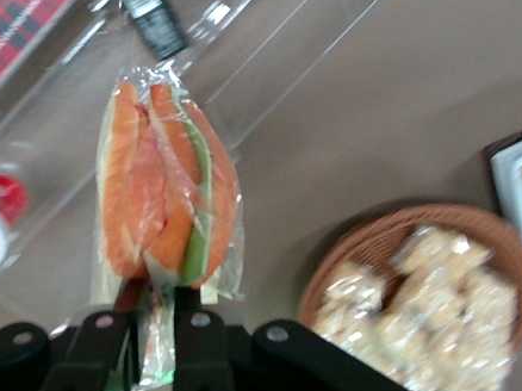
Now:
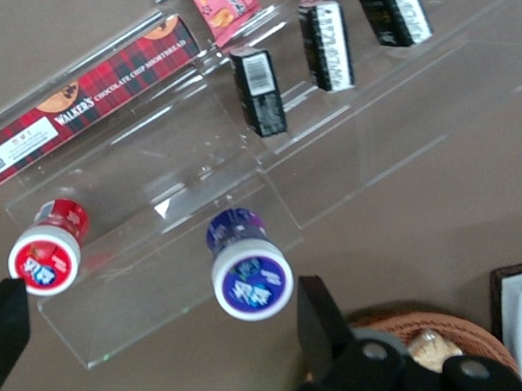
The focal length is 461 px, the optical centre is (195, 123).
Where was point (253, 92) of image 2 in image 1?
[137, 13]
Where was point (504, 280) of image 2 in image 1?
[495, 156]
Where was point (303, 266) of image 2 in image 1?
[277, 187]
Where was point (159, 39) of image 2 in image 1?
out of view
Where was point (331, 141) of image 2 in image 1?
[274, 50]
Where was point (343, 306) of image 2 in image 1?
[331, 219]
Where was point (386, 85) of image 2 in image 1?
out of view
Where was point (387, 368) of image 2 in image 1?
on the gripper
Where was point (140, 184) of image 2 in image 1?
[84, 142]
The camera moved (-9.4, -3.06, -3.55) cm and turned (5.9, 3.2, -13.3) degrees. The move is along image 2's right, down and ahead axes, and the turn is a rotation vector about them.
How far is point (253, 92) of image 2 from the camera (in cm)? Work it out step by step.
Match in image 1: (137, 13)
Lens distortion: small
With the camera's turn undone = (137, 13) rotated by (-5.9, -3.2, 13.3) degrees = (133, 48)
Parallax in x = 133 - 253 = -120 px
Pixels from centre = 133 - 195 = -62 px
Depth = (focal length * move right - pixels from centre * move ahead) / parallax = (461 * (-9.4) - (-62) * (-3.55)) / (-120) = (-4333.4 - 220.1) / (-120) = -4553.5 / (-120) = 37.9 cm
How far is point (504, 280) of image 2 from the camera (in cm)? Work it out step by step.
Match in image 1: (495, 156)
Lens distortion: small
With the camera's turn undone = (495, 156) rotated by (-5.9, -3.2, 13.3) degrees = (445, 267)
Parallax in x = 445 - 504 = -59 px
Pixels from centre = 445 - 195 = 250 px
Depth = (focal length * move right - pixels from centre * move ahead) / parallax = (461 * (-9.4) - 250 * (-3.55)) / (-59) = (-4333.4 - (-887.5)) / (-59) = -3445.9 / (-59) = 58.4 cm
